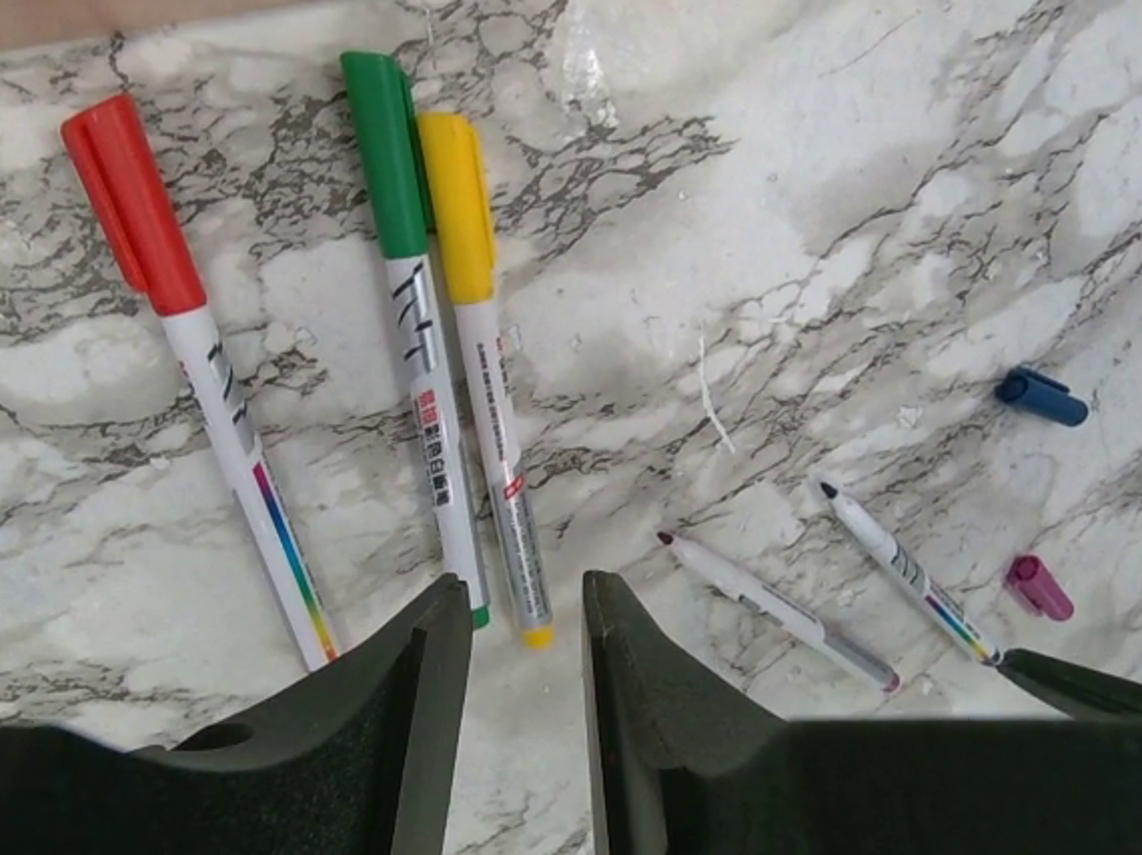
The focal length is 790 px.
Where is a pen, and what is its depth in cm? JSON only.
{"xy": [375, 79], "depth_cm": 16.1}
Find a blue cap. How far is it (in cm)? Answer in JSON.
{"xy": [1032, 391], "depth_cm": 27.4}
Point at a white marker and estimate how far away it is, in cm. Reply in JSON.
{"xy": [740, 585], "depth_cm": 24.8}
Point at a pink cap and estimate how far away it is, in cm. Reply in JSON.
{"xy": [1028, 579], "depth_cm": 31.0}
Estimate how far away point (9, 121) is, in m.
0.148
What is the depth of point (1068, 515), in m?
0.323
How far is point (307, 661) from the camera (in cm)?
19.8
